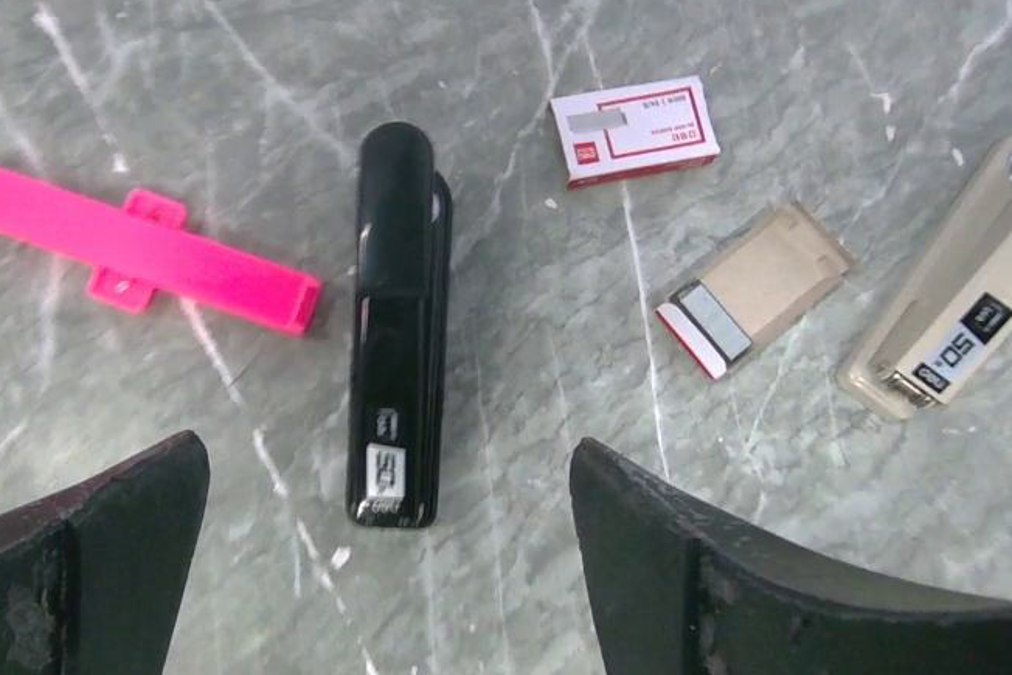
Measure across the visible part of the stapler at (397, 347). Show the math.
Physical span: about 14.6 cm
Edges: (389, 527), (409, 124)
Span in pixels = sqrt((409 - 389)^2 + (527 - 124)^2) = 403 px
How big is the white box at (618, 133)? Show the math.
Physical span: about 6.6 cm
Edges: (562, 143), (709, 117)
Span in pixels = sqrt((709 - 562)^2 + (143 - 117)^2) = 149 px
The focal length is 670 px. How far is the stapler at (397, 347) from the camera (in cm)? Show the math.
Distance from the camera = focal length * physical span / span in pixels = 670 * 14.6 / 403 = 24.3 cm
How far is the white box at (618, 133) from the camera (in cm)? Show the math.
Distance from the camera = focal length * physical span / span in pixels = 670 * 6.6 / 149 = 29.7 cm
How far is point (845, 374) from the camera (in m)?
0.283
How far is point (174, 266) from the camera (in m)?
0.276
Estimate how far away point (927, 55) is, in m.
0.310
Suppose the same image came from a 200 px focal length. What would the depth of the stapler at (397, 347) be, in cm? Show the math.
Distance from the camera = focal length * physical span / span in pixels = 200 * 14.6 / 403 = 7.2 cm
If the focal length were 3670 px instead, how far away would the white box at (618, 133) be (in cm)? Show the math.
Distance from the camera = focal length * physical span / span in pixels = 3670 * 6.6 / 149 = 162.6 cm
